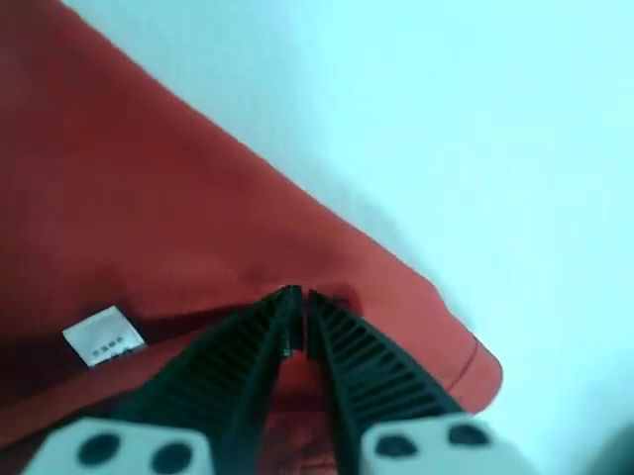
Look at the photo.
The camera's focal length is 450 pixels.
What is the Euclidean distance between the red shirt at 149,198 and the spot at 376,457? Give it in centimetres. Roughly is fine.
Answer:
The distance is about 10 cm.
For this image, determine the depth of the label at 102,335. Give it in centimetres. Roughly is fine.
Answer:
The label at 102,335 sits about 13 cm away.
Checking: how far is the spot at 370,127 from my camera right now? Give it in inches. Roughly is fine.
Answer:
Estimated at 6 in.
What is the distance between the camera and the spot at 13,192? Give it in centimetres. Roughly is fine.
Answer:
Around 12 cm.
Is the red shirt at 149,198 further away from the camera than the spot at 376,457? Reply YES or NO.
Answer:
YES
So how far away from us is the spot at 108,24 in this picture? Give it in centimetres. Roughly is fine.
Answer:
I'd estimate 13 cm.
